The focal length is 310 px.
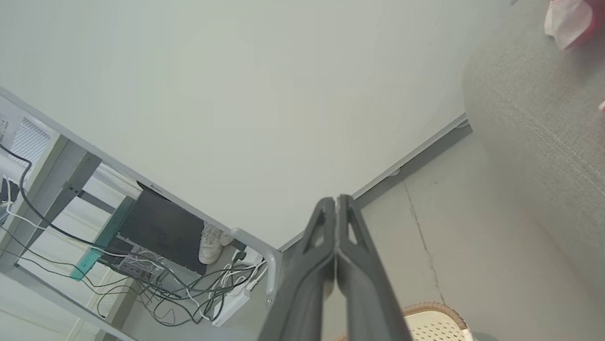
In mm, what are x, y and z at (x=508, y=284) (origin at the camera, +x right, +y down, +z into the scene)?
(365, 203, 499)

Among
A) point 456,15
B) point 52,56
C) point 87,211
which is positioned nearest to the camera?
point 456,15

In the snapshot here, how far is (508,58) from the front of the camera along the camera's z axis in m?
0.324

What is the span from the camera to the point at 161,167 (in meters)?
0.858

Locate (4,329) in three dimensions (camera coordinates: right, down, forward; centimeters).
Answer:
(-189.2, 100.9, 200.2)

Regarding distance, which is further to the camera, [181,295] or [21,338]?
[21,338]

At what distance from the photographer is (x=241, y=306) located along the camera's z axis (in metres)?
1.156

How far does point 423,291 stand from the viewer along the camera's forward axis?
2.026 ft

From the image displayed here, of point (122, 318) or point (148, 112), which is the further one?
point (122, 318)

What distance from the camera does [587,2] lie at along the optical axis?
0.624ft

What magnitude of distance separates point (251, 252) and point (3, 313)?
193.5 cm

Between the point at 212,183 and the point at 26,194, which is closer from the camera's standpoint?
the point at 212,183

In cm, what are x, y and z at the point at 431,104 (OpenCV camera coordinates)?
(31.9, -16.3, 73.2)

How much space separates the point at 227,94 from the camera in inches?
29.01

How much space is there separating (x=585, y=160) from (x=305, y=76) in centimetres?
57.8

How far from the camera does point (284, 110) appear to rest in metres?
0.754

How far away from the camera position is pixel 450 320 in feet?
1.322

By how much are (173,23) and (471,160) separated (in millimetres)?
746

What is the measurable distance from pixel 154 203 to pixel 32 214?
74.8 centimetres

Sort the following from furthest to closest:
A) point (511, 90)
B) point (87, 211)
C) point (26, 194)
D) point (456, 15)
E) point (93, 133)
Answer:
point (87, 211), point (26, 194), point (93, 133), point (456, 15), point (511, 90)

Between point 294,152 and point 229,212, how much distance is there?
293 mm

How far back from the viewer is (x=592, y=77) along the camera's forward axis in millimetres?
219

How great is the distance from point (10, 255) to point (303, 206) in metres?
1.219
